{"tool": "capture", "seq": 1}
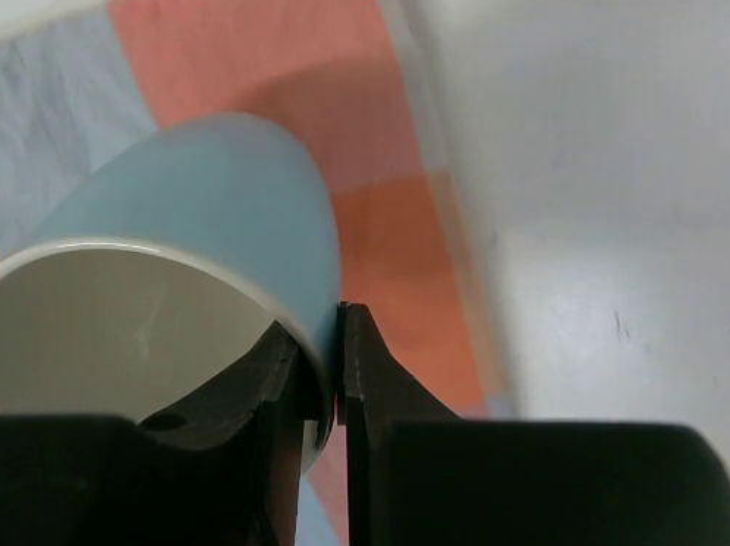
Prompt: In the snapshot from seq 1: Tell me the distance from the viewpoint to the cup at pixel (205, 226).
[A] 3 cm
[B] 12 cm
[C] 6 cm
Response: B

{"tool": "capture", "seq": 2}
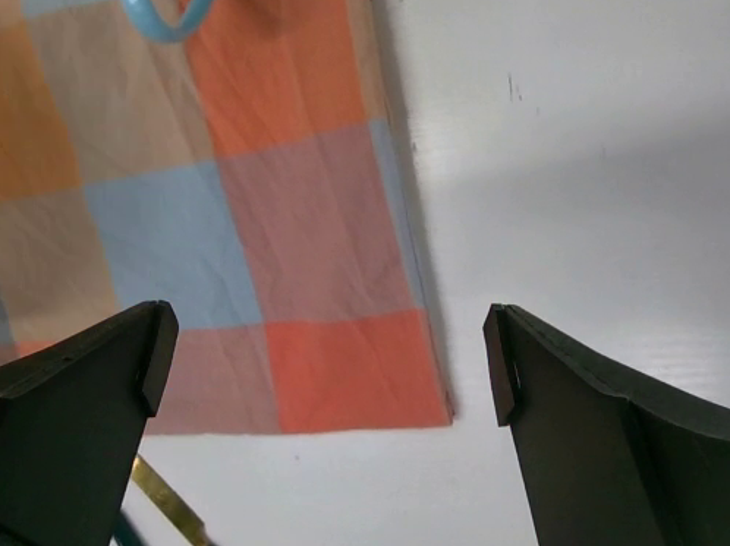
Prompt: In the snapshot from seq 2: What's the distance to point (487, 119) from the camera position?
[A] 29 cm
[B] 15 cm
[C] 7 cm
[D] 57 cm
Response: A

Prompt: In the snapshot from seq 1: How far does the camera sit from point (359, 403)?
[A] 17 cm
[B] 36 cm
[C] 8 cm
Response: C

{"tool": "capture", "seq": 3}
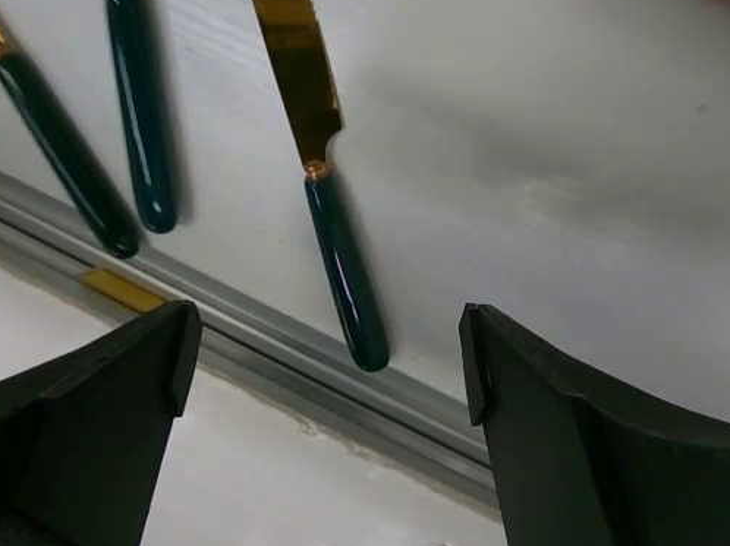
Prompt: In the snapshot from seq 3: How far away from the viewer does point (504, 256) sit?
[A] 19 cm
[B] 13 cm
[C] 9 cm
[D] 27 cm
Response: A

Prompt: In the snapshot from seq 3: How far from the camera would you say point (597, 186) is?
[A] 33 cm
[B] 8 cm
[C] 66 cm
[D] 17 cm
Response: D

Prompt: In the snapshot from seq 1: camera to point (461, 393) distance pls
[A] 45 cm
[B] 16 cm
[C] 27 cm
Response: C

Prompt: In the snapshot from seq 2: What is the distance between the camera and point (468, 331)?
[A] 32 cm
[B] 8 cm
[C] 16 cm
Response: A

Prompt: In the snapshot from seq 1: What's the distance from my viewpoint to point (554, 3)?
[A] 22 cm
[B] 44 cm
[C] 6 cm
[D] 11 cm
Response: A

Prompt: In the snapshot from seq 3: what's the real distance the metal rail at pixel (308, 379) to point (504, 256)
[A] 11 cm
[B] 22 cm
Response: A

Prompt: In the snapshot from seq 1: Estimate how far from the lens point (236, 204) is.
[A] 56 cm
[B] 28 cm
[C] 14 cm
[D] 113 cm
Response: C

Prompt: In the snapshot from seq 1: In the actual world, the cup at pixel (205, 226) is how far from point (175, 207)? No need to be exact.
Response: 1 cm.

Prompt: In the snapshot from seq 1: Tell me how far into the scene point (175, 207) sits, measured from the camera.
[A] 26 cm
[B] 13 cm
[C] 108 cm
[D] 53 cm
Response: B

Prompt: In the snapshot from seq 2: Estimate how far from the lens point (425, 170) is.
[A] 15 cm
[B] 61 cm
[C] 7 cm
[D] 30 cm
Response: D

